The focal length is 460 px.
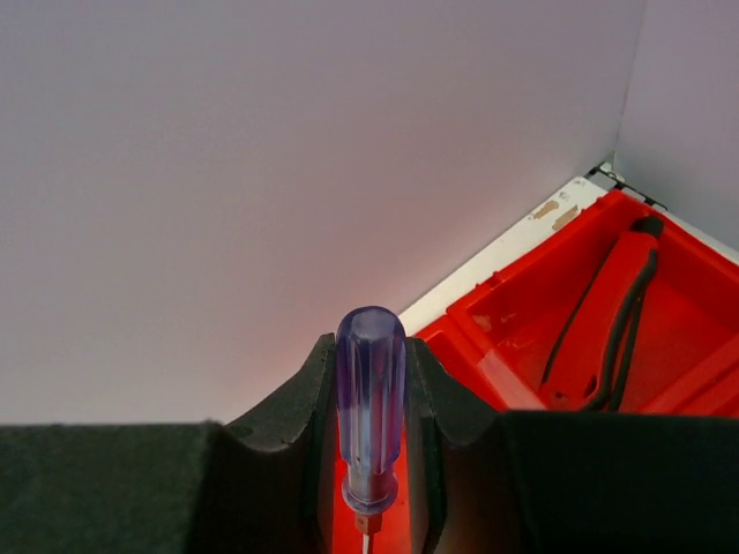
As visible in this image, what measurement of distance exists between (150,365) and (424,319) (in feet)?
0.651

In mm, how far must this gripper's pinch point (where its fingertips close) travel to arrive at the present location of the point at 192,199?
115

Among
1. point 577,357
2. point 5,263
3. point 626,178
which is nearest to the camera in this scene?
point 5,263

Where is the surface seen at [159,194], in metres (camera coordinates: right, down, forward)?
(-0.093, -0.037, 0.194)

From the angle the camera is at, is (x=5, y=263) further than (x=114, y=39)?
Yes

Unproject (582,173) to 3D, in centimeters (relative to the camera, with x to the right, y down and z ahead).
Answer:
(18.6, -9.5, 40.4)

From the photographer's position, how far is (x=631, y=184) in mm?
405

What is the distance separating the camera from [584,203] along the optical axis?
1.231 ft

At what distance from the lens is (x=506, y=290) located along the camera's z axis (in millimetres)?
287

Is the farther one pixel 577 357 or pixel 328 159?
pixel 577 357

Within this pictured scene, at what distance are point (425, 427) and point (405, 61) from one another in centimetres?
19.8

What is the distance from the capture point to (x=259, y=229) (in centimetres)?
23.7

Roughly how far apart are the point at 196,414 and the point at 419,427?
0.257m

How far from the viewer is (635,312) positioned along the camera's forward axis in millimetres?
309

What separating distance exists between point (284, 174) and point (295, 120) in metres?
0.028

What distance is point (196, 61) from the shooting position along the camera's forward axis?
171 millimetres

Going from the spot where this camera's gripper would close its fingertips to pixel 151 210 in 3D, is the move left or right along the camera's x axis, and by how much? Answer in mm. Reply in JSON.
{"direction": "left", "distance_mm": 95}

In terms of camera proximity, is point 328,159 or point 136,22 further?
point 328,159

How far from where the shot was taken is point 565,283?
12.49 inches

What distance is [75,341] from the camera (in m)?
0.215

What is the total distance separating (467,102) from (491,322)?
14.1cm

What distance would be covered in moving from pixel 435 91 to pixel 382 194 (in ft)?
0.212

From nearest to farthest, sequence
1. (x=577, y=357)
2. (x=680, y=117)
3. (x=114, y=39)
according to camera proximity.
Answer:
1. (x=114, y=39)
2. (x=577, y=357)
3. (x=680, y=117)

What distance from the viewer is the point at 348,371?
137 millimetres

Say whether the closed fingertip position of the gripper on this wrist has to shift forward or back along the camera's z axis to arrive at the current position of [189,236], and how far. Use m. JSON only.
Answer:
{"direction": "forward", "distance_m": 0.067}

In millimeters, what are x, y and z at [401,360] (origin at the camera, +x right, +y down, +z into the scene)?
(8, 24, 136)

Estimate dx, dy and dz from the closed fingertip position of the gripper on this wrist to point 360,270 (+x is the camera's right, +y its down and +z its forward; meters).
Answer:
(-0.008, -0.030, 0.158)
